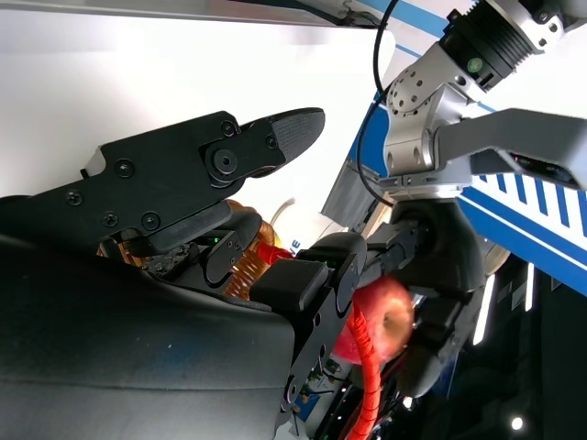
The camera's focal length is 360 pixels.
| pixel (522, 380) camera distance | 3227 mm |
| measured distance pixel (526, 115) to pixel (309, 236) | 393 mm |
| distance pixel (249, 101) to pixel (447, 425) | 4338 mm |
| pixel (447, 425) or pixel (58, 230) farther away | pixel (447, 425) |
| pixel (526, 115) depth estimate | 232 mm |
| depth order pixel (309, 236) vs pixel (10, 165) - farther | pixel (309, 236) |
